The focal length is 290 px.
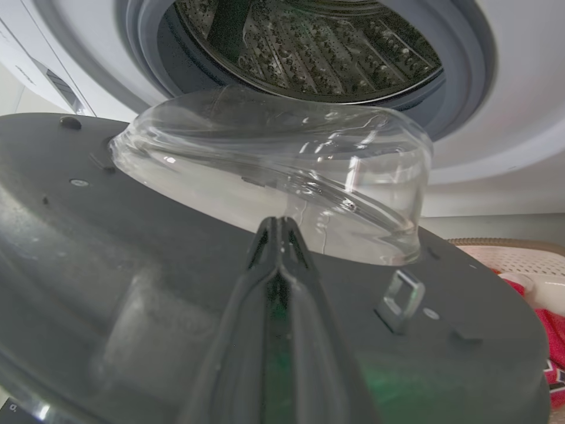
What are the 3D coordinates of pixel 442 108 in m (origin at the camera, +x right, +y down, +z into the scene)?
(0.148, -0.096, 0.269)

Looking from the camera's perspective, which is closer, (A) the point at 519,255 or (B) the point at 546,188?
(B) the point at 546,188

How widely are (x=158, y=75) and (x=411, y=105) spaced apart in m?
0.279

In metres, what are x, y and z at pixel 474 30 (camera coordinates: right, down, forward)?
(0.121, -0.114, 0.181)

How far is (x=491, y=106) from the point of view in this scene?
0.815ft

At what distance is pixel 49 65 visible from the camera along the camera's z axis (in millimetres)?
298

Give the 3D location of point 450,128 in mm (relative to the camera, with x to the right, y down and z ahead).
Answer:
(168, -84, 293)

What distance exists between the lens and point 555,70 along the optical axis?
19.1cm

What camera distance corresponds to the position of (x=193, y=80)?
36.9 centimetres

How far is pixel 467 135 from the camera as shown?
29.9cm

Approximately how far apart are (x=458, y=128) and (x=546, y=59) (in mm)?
106

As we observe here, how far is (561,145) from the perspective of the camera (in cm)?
24.9

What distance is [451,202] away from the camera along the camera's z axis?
1.579 feet

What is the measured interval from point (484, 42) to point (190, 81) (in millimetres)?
308

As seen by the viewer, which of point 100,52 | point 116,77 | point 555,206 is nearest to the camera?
point 100,52

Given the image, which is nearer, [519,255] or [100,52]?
[100,52]

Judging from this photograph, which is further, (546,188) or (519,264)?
(519,264)

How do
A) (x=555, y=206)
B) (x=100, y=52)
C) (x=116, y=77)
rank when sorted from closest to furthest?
(x=100, y=52) < (x=116, y=77) < (x=555, y=206)

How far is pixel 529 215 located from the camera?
0.465 metres

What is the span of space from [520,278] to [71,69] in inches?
27.31

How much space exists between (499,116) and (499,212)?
11.31 inches

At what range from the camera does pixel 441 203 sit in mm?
499

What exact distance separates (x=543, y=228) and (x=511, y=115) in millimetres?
313
